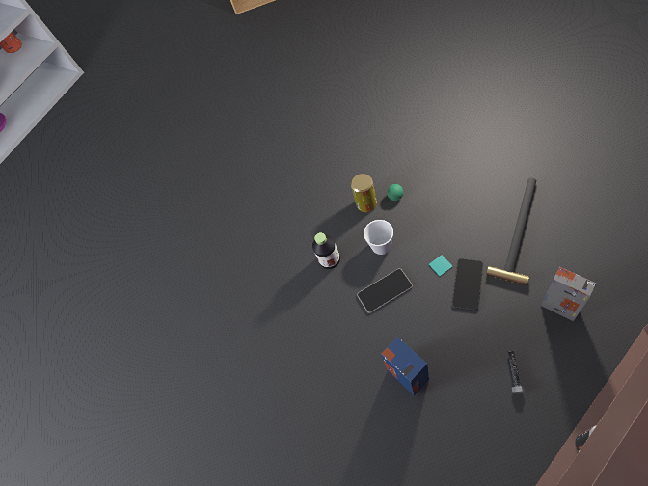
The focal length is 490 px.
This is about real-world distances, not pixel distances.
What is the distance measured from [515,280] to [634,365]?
1.137ft

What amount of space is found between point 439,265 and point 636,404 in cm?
62.0

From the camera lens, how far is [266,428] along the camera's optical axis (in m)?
1.297

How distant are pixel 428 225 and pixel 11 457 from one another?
4.380 ft

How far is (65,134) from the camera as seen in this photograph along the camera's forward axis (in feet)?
6.564

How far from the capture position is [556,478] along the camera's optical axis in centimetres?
109.6

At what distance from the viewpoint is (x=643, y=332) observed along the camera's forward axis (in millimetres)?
1200

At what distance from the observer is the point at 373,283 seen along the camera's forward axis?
1.416m

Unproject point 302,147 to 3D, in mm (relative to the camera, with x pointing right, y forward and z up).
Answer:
(-72, 1725, 334)

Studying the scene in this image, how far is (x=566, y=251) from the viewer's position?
1348 millimetres

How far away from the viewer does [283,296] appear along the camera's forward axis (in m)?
1.468

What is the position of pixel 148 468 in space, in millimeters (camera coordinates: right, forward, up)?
(-454, 1316, -584)

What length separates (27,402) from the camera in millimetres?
1480

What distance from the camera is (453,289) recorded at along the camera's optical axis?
1.358m

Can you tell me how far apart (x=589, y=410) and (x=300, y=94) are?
54.51 inches

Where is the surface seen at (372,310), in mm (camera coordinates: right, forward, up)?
(138, 1380, -187)

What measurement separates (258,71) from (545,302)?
135.9 cm
